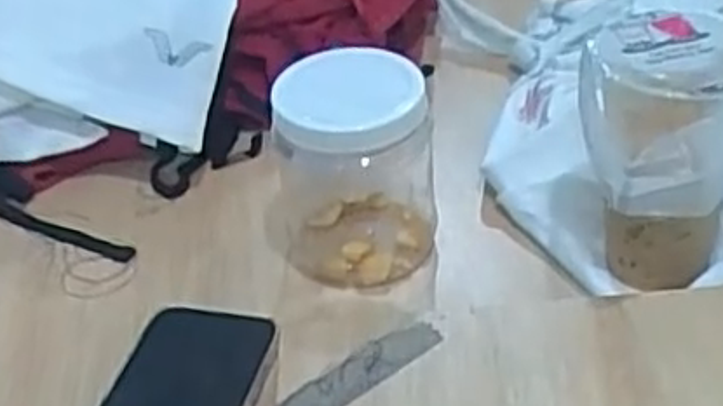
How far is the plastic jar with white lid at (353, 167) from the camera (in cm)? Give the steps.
Edge pixels: (353, 47), (353, 289)
Real size: about 15.2 cm
Apparent size = 289 - 47 = 242 px
Focal length: about 1060 px
Depth = focal length * real size / apparent size = 1060 * 15.2 / 242 = 66.6 cm
